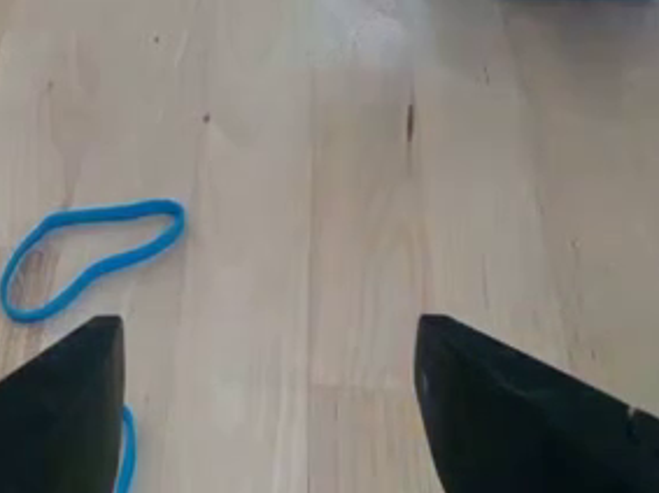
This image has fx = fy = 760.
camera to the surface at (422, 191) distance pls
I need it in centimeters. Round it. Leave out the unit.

32

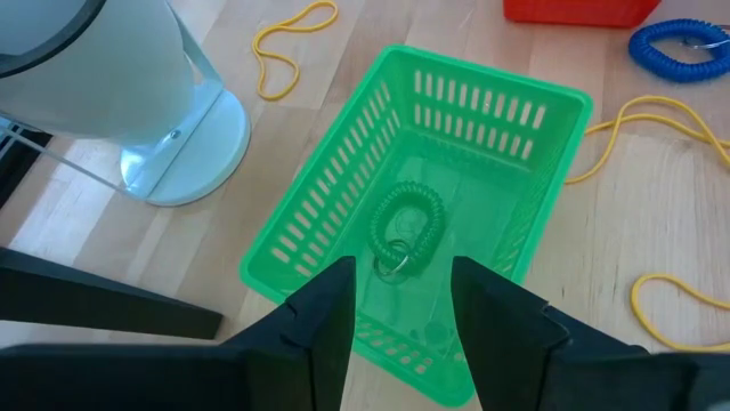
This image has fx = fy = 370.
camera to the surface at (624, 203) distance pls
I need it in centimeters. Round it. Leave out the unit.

20

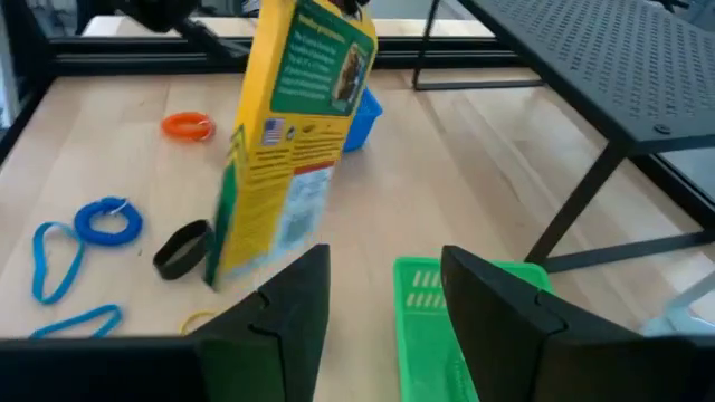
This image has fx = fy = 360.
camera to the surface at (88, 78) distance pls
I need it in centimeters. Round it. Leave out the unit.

47

